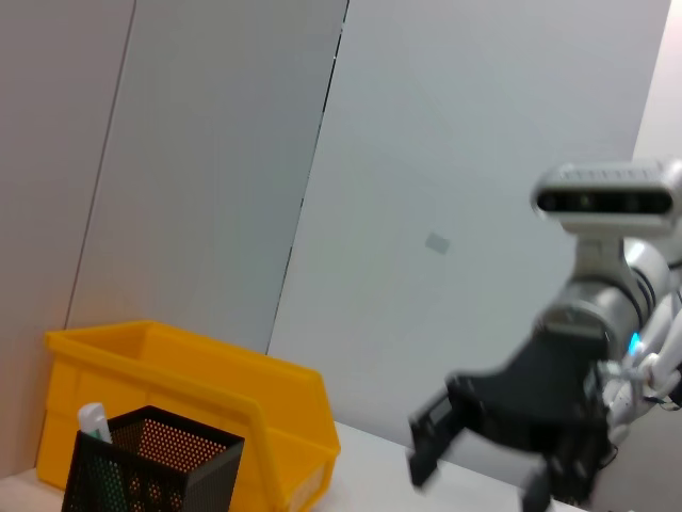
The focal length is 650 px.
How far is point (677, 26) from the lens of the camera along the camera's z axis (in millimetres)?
2414

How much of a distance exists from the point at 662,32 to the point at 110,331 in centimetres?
71.9

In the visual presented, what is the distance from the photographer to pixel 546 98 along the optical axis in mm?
821

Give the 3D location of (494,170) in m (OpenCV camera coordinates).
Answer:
(0.206, -0.115, 0.835)

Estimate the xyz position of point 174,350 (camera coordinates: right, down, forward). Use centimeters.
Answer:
(-14.9, 8.5, 61.0)

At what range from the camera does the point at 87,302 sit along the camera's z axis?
1.812 ft

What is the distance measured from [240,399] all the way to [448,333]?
17.69 inches

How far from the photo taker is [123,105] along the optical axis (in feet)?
1.760

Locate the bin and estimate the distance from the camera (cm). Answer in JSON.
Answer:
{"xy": [212, 396], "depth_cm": 45.8}

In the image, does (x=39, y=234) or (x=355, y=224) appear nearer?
(x=39, y=234)

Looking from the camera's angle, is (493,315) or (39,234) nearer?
(39,234)

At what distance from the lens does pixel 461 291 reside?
0.843 meters

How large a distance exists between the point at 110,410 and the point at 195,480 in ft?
0.559

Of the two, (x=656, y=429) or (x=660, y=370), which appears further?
(x=656, y=429)

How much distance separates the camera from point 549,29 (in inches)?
32.39

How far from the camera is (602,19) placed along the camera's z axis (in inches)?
31.79

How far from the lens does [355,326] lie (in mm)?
878

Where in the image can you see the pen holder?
(160, 460)

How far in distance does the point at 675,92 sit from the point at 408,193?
2030mm
